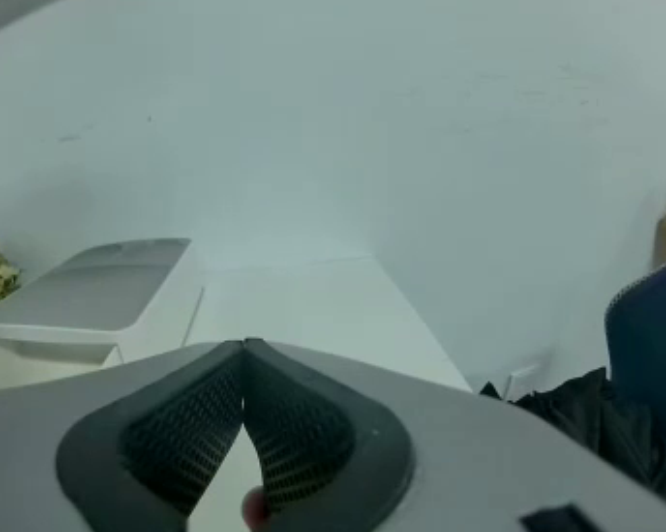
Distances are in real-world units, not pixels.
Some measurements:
measured distance the point at x=53, y=196 to the point at x=424, y=35	74.0 cm
the point at x=84, y=144 ↔ the point at x=66, y=147 distance	4.3 cm
estimated depth of the point at x=376, y=389	8.6 cm
depth to the point at x=424, y=35	39.2 cm
the point at x=370, y=74 z distance from camera	40.3 cm
depth of the point at x=66, y=147	35.3 cm
point-to-point distance the point at x=95, y=20–the point at x=376, y=389	62.9 cm
the point at x=53, y=196 z distance from camera	38.1 cm
